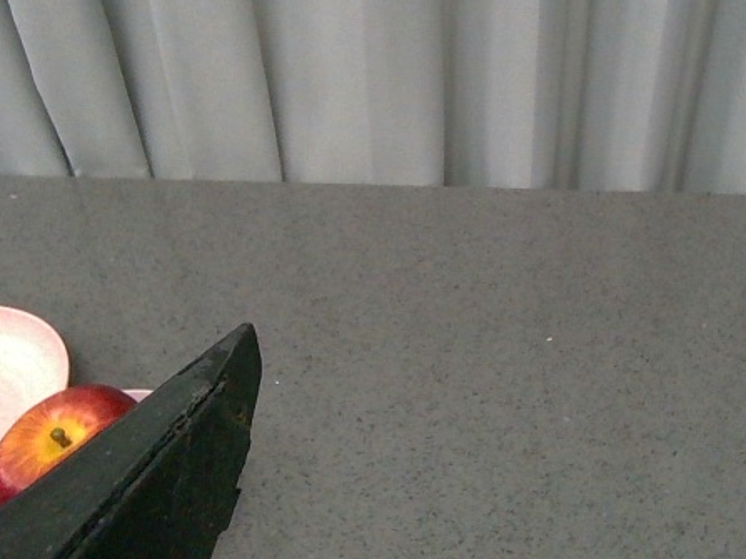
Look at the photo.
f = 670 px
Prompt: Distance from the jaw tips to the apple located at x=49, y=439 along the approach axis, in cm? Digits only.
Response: 12.7

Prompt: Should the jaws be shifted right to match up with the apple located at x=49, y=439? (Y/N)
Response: N

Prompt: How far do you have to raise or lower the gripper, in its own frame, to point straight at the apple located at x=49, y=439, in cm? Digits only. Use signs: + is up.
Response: -17.9

